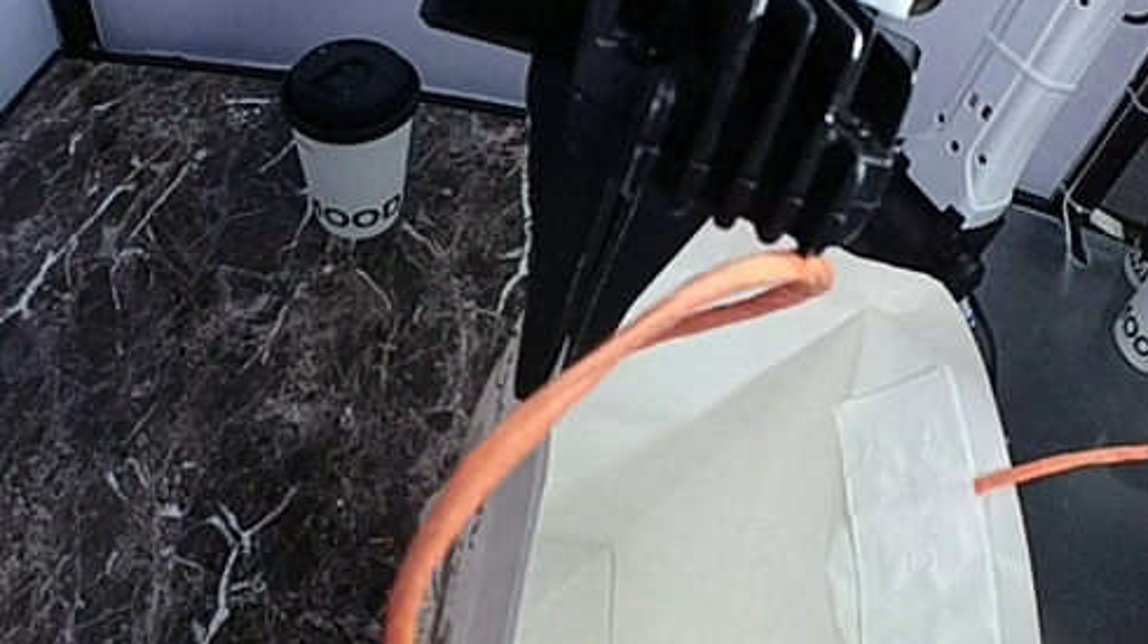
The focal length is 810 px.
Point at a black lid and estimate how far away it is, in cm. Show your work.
Location: (352, 90)
Edges: (282, 91), (420, 91)
Apparent span = 420 - 282 = 138 px
Real span: about 8.6 cm
Depth = focal length * real span / apparent span = 810 * 8.6 / 138 = 50.5 cm
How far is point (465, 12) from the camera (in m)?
0.137
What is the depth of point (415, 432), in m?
0.477
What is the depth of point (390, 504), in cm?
45.0
